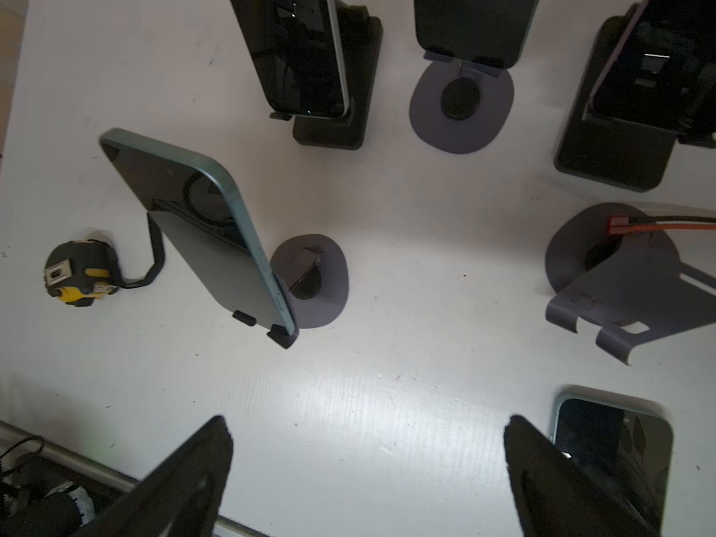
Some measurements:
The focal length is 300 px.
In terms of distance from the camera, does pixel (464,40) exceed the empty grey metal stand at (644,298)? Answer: Yes
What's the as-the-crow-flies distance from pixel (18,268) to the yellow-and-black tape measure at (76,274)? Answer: Approx. 15.6 cm
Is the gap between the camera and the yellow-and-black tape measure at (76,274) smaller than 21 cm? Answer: No
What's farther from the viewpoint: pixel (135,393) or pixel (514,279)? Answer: Pixel (135,393)
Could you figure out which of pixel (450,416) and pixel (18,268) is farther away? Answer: Pixel (18,268)
